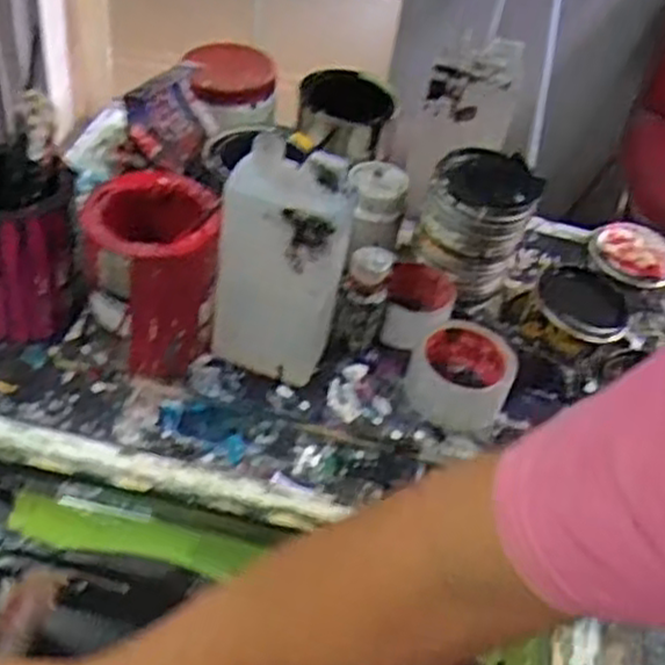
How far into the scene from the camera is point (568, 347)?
82.0 centimetres

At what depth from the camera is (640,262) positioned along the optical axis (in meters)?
0.95

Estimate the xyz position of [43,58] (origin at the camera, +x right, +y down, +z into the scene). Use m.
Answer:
(-0.780, -0.739, 2.196)

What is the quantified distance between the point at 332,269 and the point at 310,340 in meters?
0.09

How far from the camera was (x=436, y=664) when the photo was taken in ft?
1.27

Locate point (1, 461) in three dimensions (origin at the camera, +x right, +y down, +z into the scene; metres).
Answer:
(-0.249, 0.097, 0.623)

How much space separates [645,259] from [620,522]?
28.73 inches

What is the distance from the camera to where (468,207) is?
0.77m

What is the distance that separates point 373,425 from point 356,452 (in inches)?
1.16

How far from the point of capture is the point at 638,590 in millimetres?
299

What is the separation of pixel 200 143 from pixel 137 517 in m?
0.35

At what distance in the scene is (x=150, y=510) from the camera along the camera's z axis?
2.051ft

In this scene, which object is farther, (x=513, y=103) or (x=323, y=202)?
(x=513, y=103)

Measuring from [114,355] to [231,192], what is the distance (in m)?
0.21

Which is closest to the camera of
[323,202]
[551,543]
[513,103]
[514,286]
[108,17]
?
[551,543]

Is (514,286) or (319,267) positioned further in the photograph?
(514,286)

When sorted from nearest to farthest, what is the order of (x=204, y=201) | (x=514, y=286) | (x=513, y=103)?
(x=204, y=201), (x=513, y=103), (x=514, y=286)

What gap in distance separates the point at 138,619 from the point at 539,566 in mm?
363

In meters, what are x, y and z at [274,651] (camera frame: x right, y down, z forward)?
(-0.028, 0.152, 0.394)

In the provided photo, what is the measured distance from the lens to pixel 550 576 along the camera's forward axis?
315 millimetres

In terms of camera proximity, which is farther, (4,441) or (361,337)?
(361,337)

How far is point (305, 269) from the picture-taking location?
650mm

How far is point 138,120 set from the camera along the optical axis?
735 mm
